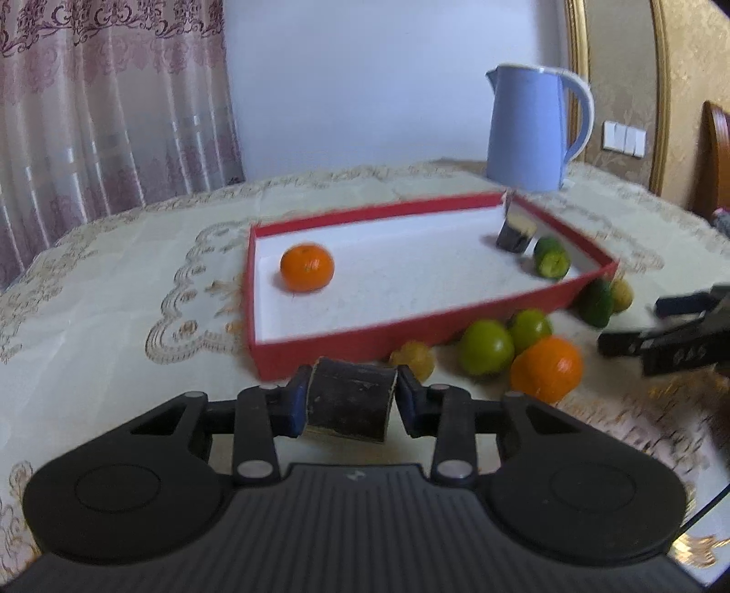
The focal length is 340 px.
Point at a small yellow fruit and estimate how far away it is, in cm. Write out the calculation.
Pixel: (414, 355)
Edges: (398, 349), (433, 369)
Size in pixels = √((433 − 398)² + (369 − 349)²) = 40 px
True size ≈ 2.3 cm
Distance from the camera = focal length × true size ÷ size in pixels = 340 × 2.3 ÷ 40 = 19.5 cm
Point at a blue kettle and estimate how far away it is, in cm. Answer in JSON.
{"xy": [528, 157], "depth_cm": 49.9}
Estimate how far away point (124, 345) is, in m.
0.234
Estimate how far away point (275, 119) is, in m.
1.145
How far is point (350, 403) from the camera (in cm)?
12.3
